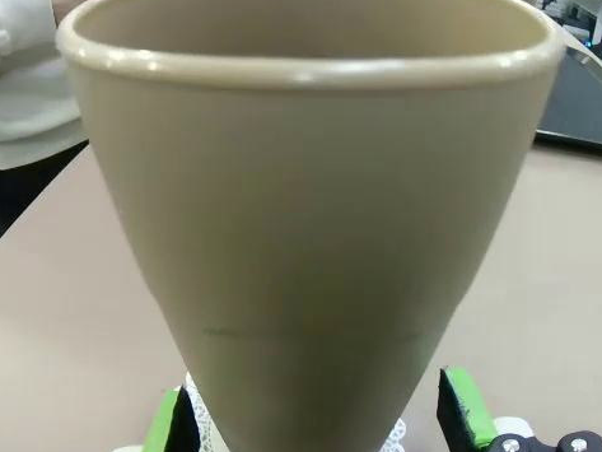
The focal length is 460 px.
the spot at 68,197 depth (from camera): 0.293m
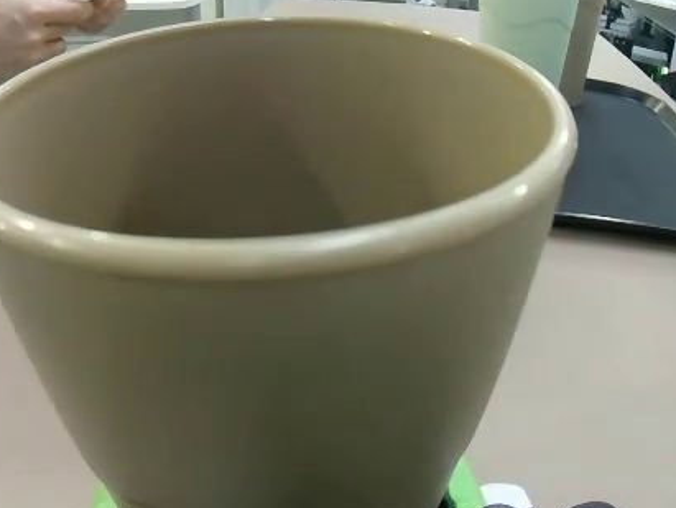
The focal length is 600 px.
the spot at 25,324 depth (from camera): 0.057m
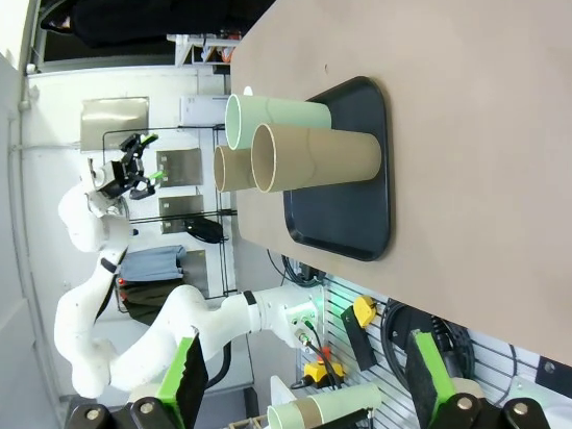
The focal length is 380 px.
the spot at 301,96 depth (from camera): 0.707m
